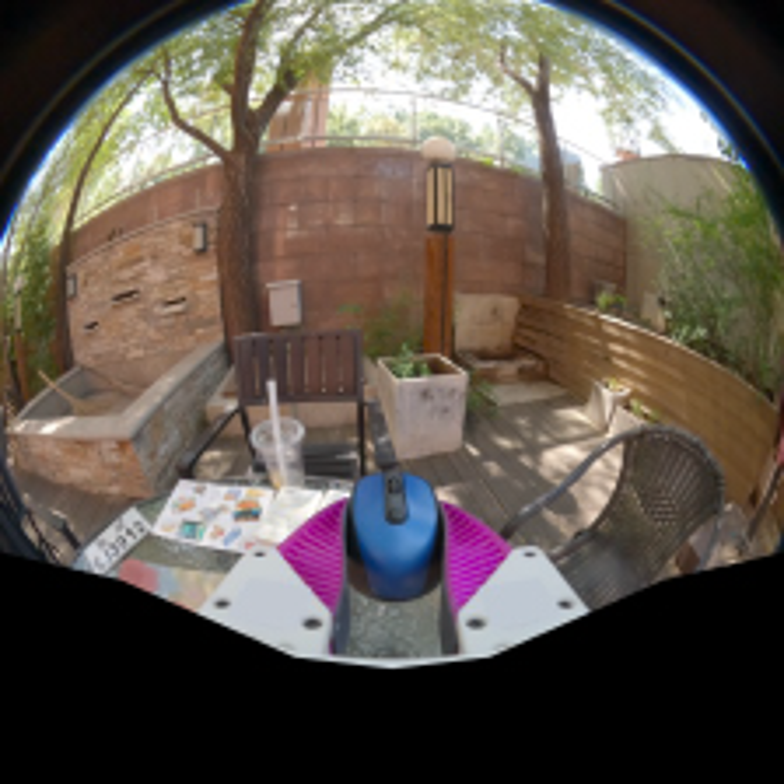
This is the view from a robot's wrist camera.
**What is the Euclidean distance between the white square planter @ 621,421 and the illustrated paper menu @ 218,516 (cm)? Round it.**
~246 cm

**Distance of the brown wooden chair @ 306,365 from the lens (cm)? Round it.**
~109 cm

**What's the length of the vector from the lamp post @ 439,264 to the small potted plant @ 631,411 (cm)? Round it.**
~191 cm

